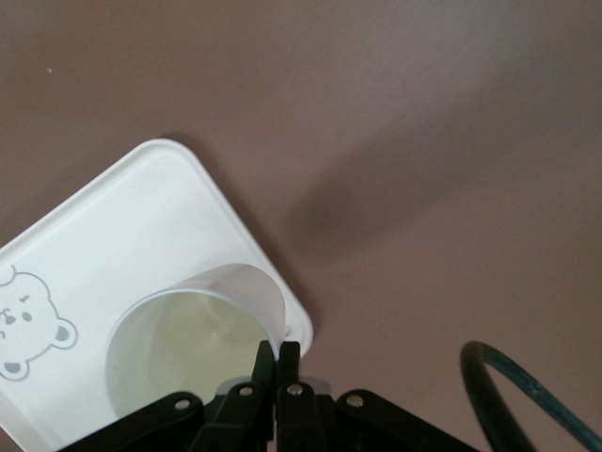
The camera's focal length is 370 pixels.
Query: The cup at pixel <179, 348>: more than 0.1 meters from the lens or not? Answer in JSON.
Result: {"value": true}
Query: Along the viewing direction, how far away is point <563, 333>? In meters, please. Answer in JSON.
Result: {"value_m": 0.313}
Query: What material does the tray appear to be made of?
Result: The tray appears to be made of plastic.
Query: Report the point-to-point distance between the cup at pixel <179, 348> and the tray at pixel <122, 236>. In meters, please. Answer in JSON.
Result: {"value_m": 0.145}
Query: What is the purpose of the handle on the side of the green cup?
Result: The cup is whitish rather than green, and no handle is visible on it.
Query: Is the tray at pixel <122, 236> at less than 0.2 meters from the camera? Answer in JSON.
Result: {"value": false}
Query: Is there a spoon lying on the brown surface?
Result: No, there is no spoon visible on the brown surface.
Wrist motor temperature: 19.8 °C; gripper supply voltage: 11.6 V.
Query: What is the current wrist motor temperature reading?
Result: The wrist motor temperature reading is 19.8 °C.
